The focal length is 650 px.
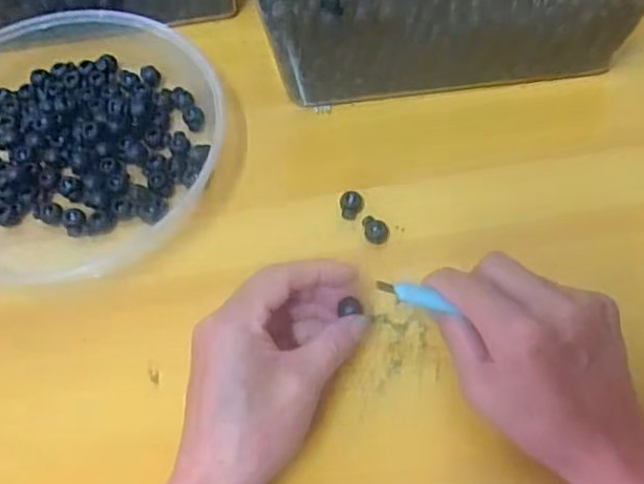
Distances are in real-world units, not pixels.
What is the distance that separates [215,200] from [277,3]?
13.8 centimetres

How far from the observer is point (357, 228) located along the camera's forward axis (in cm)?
44.5

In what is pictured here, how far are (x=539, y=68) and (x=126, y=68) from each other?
12.65 inches

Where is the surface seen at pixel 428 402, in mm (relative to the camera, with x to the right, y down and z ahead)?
(64, 96, 383)

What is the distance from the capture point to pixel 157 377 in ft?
1.307

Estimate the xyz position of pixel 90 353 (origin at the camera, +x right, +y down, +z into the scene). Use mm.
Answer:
(-144, 69, 406)

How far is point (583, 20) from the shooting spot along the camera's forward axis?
442 millimetres

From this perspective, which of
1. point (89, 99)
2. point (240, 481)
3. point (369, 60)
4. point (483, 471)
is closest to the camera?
point (240, 481)

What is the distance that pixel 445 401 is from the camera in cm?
38.3

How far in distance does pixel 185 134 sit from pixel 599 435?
34.2 cm

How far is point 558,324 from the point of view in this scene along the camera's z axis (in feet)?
1.016

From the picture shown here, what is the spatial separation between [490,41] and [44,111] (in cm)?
33.1

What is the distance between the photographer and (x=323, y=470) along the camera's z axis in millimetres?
363

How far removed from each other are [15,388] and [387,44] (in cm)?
32.2

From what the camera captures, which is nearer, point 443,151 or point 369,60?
point 369,60

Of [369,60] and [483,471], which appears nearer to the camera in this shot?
[483,471]

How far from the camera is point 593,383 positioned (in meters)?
0.314

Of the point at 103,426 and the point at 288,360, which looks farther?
the point at 103,426

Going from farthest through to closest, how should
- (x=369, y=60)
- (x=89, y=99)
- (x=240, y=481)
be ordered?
(x=89, y=99), (x=369, y=60), (x=240, y=481)

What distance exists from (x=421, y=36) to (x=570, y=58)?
11.9 cm

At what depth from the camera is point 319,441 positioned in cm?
37.0

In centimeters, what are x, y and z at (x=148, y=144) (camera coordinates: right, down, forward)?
(-12.6, -7.1, 47.5)

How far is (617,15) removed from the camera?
1.443 ft
